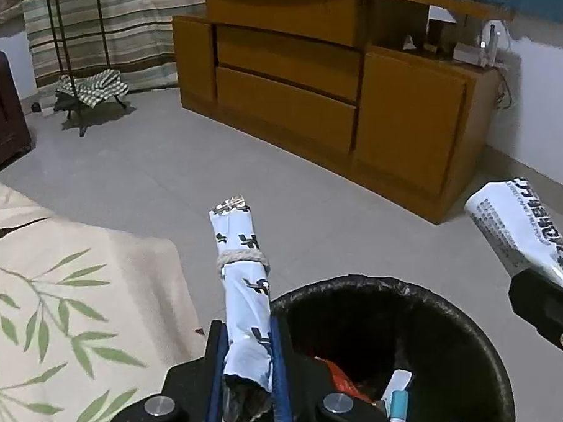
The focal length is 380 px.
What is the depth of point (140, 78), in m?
1.98
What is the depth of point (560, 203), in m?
1.16
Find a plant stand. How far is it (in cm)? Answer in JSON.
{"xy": [58, 15], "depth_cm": 147.1}
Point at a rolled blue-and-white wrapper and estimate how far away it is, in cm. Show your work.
Pixel: (245, 292)
Edge pixels: (225, 312), (270, 308)
Size in pixels = √((270 - 225)² + (312 - 308)²) = 45 px
True size ≈ 1.5 cm
Depth = focal length · true size / size in pixels = 380 · 1.5 / 45 = 12.7 cm
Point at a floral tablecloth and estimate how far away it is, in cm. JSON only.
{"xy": [6, 292], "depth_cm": 20.0}
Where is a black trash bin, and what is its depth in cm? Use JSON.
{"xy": [465, 336], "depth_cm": 27.9}
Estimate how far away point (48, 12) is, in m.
1.63
